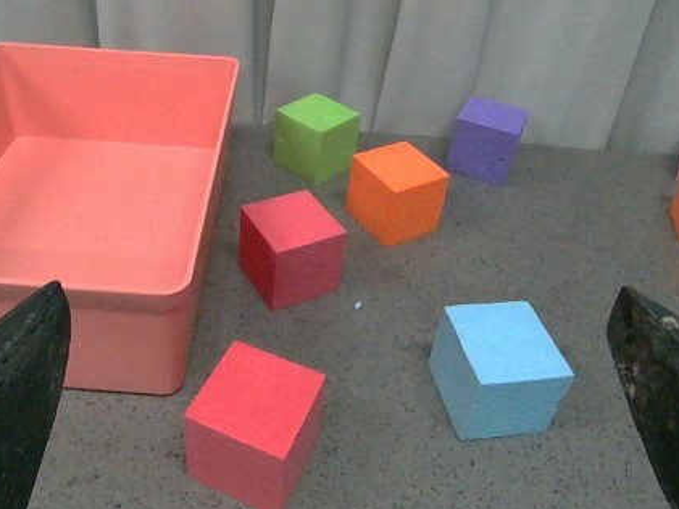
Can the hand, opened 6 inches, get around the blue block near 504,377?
Yes
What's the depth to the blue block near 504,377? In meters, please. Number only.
0.376
